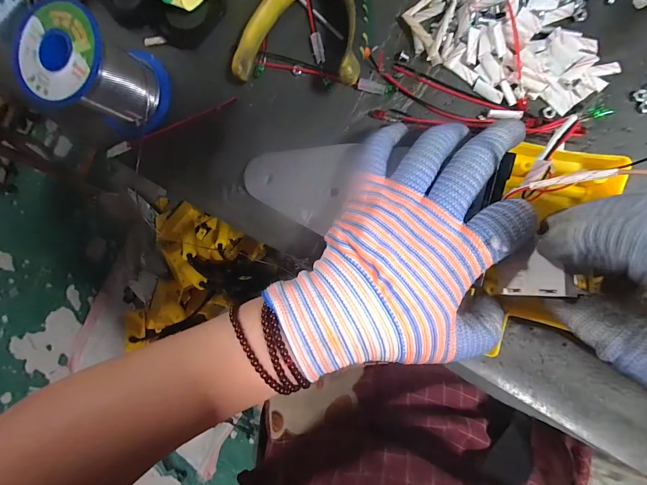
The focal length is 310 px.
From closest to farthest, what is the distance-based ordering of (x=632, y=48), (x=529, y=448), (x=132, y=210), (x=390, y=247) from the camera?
(x=390, y=247)
(x=632, y=48)
(x=529, y=448)
(x=132, y=210)

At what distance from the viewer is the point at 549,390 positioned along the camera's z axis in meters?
0.20

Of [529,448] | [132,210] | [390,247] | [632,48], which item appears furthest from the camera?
[132,210]

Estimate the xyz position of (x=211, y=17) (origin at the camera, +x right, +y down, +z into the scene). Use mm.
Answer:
(-85, -172, 241)

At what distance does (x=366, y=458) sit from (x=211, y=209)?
21.2 cm

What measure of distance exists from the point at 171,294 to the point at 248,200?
25.15 inches

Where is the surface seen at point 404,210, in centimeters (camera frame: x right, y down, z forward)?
(4.3, -1.7, 16.4)

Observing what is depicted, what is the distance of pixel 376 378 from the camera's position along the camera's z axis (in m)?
0.30

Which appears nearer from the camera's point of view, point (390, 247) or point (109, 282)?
point (390, 247)

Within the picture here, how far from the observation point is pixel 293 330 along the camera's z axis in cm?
16.0

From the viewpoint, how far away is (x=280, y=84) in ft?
0.77

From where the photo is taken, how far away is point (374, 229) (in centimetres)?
16.4

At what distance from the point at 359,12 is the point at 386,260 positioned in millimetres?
150

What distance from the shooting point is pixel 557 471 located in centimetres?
27.2

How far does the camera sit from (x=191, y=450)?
3.565ft

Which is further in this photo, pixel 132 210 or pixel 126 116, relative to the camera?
pixel 132 210

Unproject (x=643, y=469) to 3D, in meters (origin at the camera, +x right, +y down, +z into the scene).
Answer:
(0.201, 0.142, 0.194)

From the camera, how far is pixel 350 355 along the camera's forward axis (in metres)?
0.17

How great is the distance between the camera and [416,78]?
212 mm

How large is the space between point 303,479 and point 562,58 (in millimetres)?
313

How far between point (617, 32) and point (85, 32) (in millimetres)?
325

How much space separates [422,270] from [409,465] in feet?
0.43
